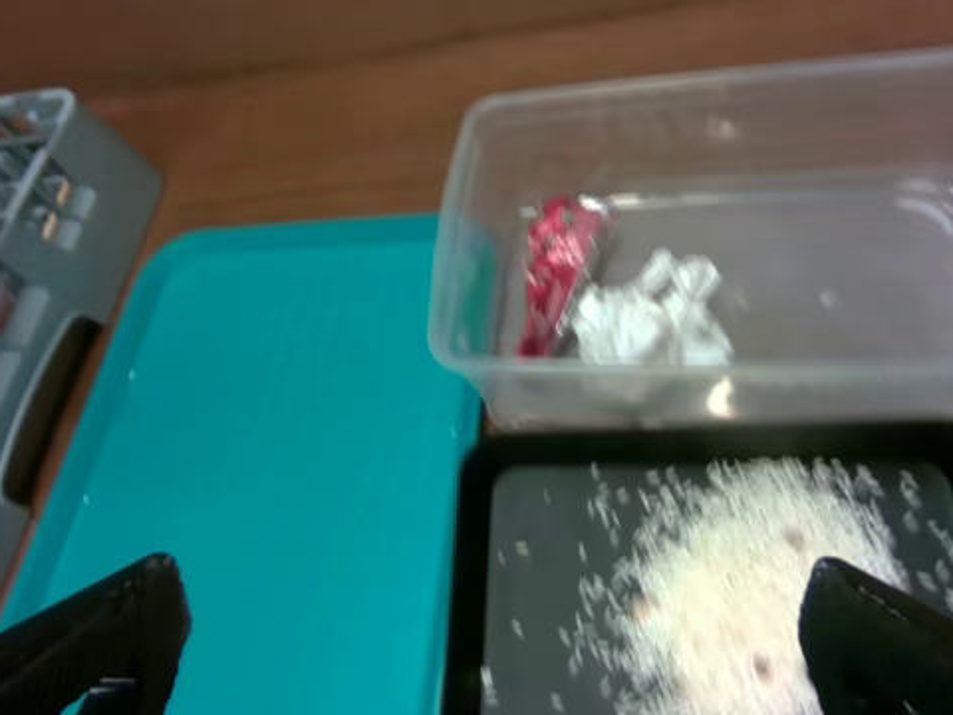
1. Is the gripper currently to the right of the black tray @ (944, 445), so that it must move left?
No.
2. Tell me the sideways offset of the teal tray @ (278, 429) relative to the end effector.
Left: 5.9 in.
3. If the gripper moves 6.6 in in the direction it points, is it still short of the teal tray @ (278, 429), or not?
Yes.
4. So how far away from us is the black tray @ (944, 445) in this picture?
12.7 in.
